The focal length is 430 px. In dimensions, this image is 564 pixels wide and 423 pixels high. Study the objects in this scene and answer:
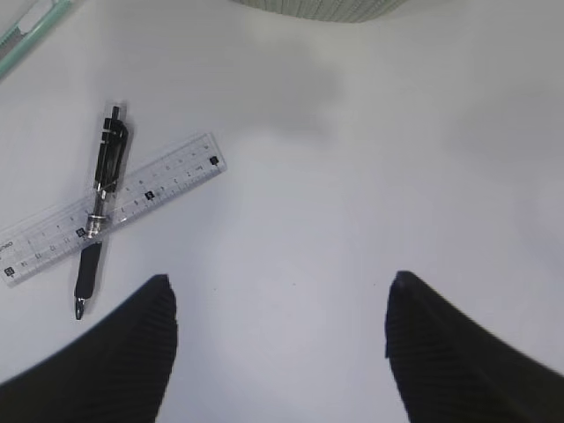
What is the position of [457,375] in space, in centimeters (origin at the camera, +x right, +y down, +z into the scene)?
(3.1, 3.2, 7.8)

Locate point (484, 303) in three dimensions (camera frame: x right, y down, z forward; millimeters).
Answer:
(148, 80, 322)

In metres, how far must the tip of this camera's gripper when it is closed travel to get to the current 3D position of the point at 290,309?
0.201

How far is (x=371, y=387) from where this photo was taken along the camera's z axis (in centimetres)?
32.1

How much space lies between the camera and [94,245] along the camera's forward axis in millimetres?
295

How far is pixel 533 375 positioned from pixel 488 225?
27.2 centimetres

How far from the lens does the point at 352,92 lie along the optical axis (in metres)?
0.309

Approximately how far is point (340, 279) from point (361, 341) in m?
0.048

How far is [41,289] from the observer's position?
0.993 feet

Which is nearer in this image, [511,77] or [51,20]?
[51,20]

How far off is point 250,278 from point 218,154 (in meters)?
0.092

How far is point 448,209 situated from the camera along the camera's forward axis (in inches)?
12.49

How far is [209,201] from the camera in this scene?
30.7 centimetres

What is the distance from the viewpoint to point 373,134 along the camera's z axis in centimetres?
31.1

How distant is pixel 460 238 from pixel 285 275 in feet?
0.429

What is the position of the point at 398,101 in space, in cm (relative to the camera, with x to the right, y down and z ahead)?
(8.2, -6.7, 31.1)

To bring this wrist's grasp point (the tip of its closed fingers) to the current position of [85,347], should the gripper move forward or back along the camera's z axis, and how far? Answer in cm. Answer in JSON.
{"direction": "back", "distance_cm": 4.0}

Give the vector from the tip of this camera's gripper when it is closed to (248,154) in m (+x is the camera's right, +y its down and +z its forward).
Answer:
(-0.024, -0.054, 0.186)

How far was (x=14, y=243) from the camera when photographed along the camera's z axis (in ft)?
0.927

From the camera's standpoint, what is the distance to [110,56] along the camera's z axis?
0.976 feet

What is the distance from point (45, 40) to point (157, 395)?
0.912 feet

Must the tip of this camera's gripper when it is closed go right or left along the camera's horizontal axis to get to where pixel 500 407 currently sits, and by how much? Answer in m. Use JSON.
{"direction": "right", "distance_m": 0.033}

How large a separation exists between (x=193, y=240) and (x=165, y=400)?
11.7 cm
